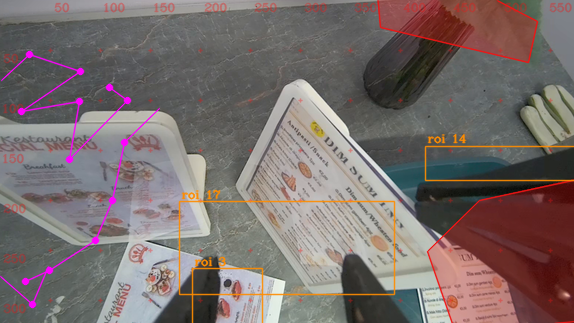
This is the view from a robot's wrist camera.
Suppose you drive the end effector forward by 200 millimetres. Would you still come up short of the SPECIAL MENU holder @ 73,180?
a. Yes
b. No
b
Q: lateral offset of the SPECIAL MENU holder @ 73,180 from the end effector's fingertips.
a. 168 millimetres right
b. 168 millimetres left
b
